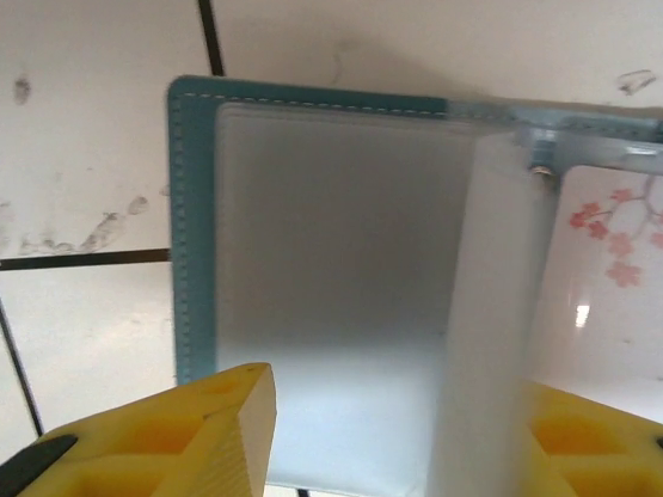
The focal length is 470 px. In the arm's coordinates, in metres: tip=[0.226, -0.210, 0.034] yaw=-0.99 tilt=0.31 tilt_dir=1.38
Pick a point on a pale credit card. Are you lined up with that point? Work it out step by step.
Pale credit card: pixel (646, 284)
Where the gripper would land: (385, 330)
Error right in the image ~ 0.055 m
Error up in the image ~ 0.019 m
Image right, in the arm's axes = (cos(yaw), sin(yaw)) = (cos(-0.99), sin(-0.99)) = (0.549, -0.836)
Image up, in the arm's axes = (-sin(yaw), cos(yaw)) = (0.836, 0.549)
Move = error right * image right + error up * image up = 0.055 * (0.549, -0.836) + 0.019 * (0.836, 0.549) = (0.046, -0.036) m
Goal = tip + move = (0.226, -0.210) + (0.046, -0.036) = (0.272, -0.246) m
Distance to move = sqrt(0.046**2 + (-0.036)**2) = 0.058 m
Lined up (within 0.02 m)? 0.058 >= 0.02, so no
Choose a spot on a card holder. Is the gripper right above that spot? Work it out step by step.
Card holder: pixel (192, 284)
Where the gripper would land: (385, 330)
Error right in the image ~ -0.052 m
Error up in the image ~ 0.006 m
Image right, in the arm's axes = (cos(yaw), sin(yaw)) = (cos(-0.99), sin(-0.99)) = (0.549, -0.836)
Image up, in the arm's axes = (-sin(yaw), cos(yaw)) = (0.836, 0.549)
Move = error right * image right + error up * image up = -0.052 * (0.549, -0.836) + 0.006 * (0.836, 0.549) = (-0.024, 0.047) m
Goal = tip + move = (0.226, -0.210) + (-0.024, 0.047) = (0.202, -0.163) m
Distance to move = sqrt((-0.024)**2 + 0.047**2) = 0.053 m
Lined up (within 0.02 m)? 0.053 >= 0.02, so no
